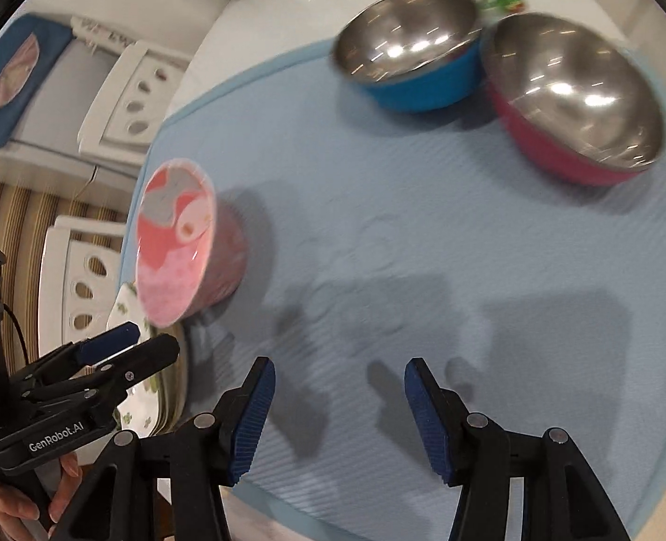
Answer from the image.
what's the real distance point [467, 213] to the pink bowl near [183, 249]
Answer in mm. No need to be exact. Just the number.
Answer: 233
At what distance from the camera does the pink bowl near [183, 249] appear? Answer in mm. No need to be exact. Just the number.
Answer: 242
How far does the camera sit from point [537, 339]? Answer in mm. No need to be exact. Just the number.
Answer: 119
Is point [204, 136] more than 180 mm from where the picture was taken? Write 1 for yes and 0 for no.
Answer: 1
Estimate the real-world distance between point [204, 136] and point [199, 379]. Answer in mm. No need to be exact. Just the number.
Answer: 267
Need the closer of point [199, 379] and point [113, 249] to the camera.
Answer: point [199, 379]
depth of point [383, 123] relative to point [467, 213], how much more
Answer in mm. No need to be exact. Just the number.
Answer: 33
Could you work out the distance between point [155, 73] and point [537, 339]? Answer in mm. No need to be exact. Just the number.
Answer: 765
